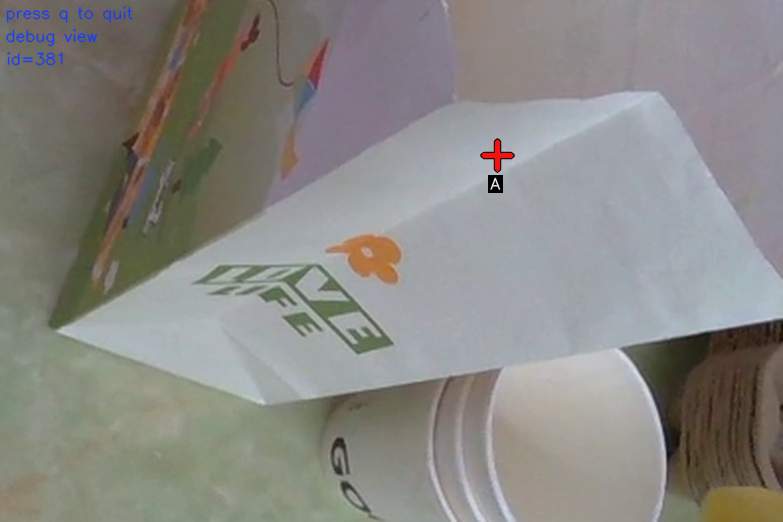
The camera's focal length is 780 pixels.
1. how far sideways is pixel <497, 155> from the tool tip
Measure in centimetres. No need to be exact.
Right 4 centimetres
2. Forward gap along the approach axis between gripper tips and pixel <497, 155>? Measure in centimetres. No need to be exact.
About 9 centimetres
